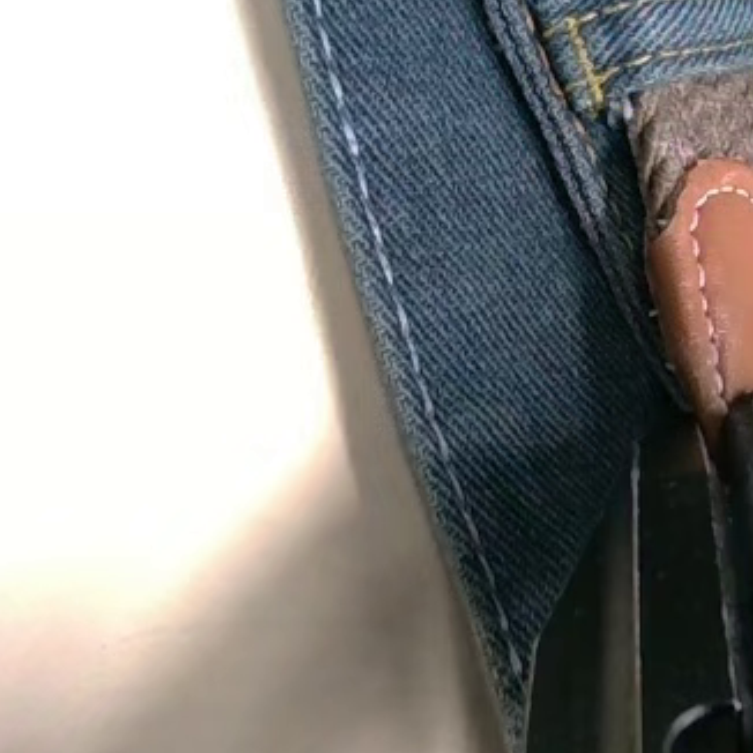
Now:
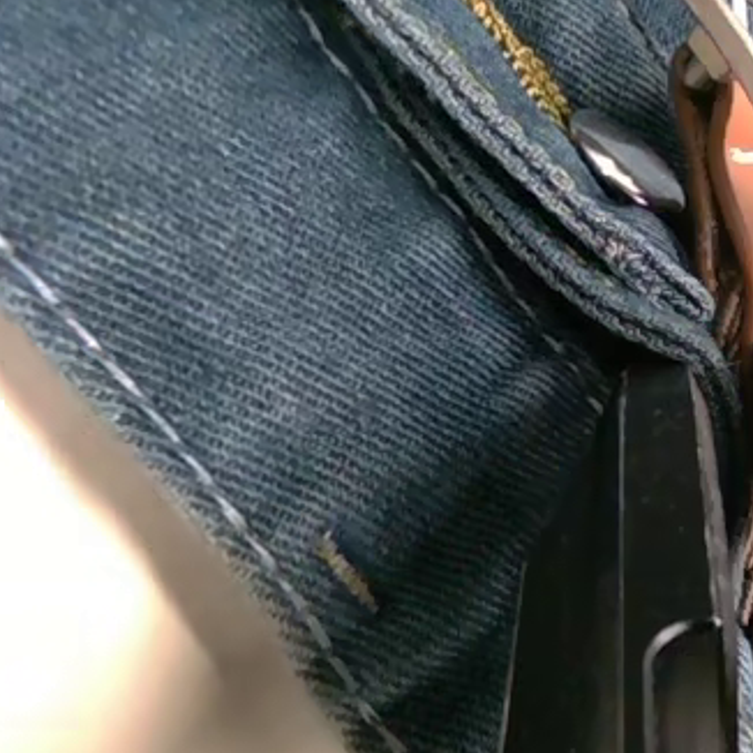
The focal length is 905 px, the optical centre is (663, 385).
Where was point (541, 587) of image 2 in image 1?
on the gripper
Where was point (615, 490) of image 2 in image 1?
on the gripper
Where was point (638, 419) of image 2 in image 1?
on the gripper
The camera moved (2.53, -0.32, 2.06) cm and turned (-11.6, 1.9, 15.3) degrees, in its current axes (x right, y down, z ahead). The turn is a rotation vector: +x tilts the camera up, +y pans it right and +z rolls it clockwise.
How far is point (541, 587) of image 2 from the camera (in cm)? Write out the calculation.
Match in image 1: it moves with the camera, so can't triangulate
Depth by eye ≈ 6.7 cm
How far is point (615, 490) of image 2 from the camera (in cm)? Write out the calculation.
Match in image 1: it moves with the camera, so can't triangulate
Depth by eye ≈ 7.2 cm
